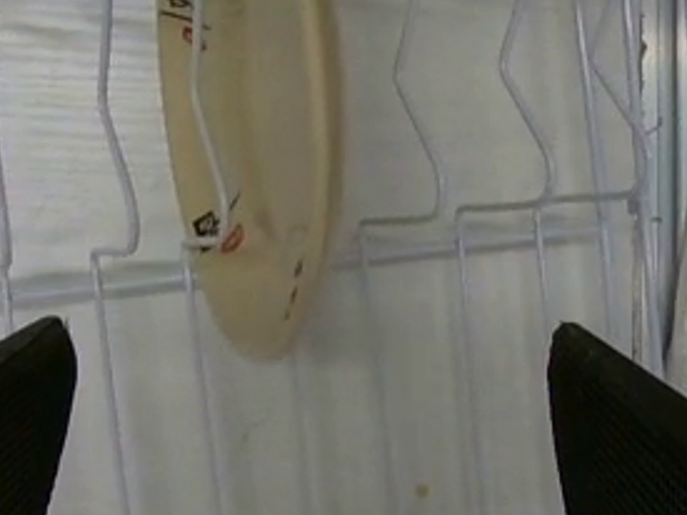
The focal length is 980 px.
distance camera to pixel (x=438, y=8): 35 cm
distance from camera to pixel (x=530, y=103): 36 cm
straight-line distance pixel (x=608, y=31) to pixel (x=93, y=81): 19 cm
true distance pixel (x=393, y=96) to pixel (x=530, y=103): 5 cm
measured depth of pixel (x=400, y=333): 36 cm
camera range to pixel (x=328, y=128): 21 cm
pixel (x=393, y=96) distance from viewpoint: 35 cm
